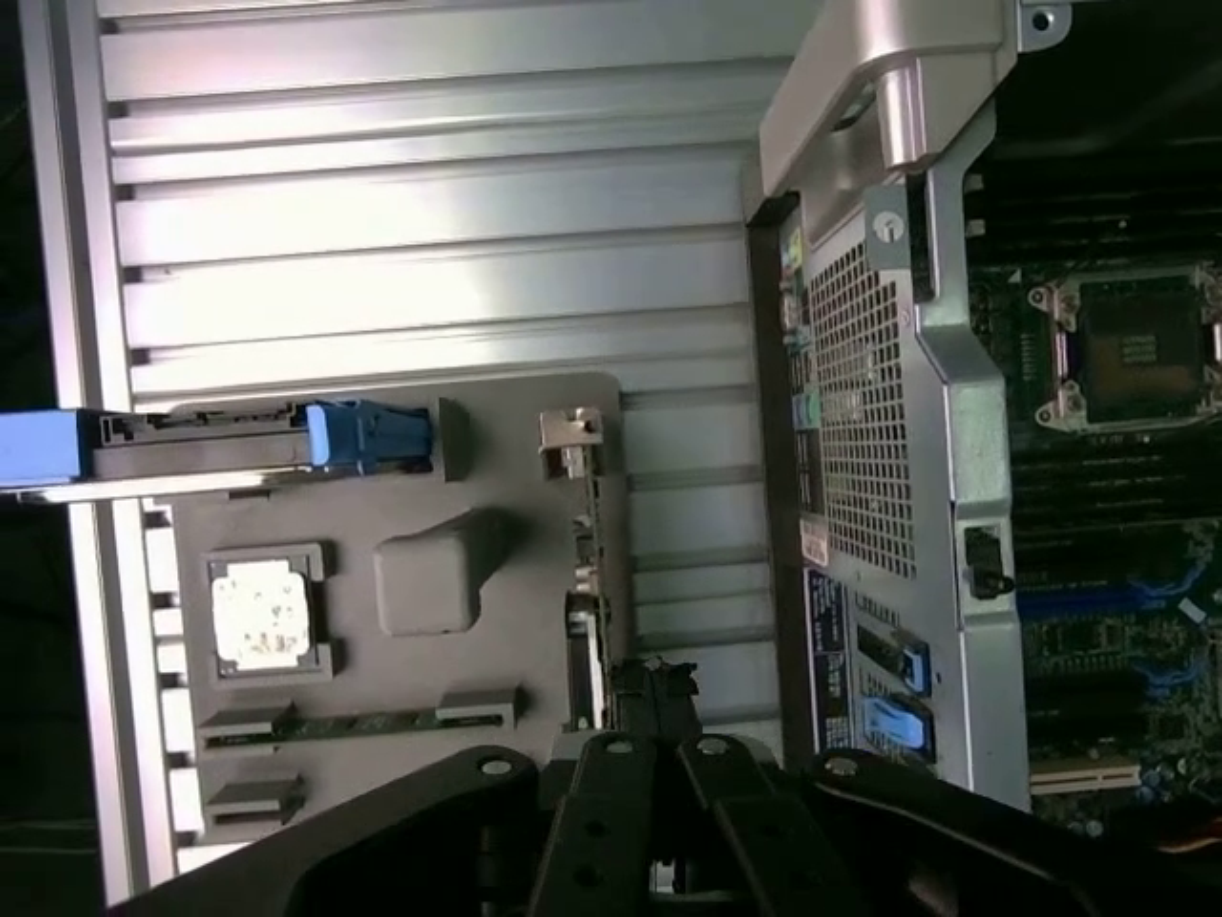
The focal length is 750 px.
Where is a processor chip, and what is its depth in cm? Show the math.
Position in the image: (260, 606)
Edges: (255, 563), (266, 669)
Apparent size = sqrt((266 - 255)**2 + (669 - 563)**2) = 107 px
True size ~ 5.0 cm
Distance = focal length * true size / apparent size = 750 * 5.0 / 107 = 35.0 cm
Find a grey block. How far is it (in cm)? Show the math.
Position in the image: (430, 574)
Edges: (438, 527), (446, 633)
Apparent size = sqrt((446 - 438)**2 + (633 - 527)**2) = 106 px
True size ~ 3.2 cm
Distance = focal length * true size / apparent size = 750 * 3.2 / 106 = 22.6 cm
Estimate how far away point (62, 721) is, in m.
1.25
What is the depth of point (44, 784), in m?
1.25
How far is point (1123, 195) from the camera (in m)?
0.35
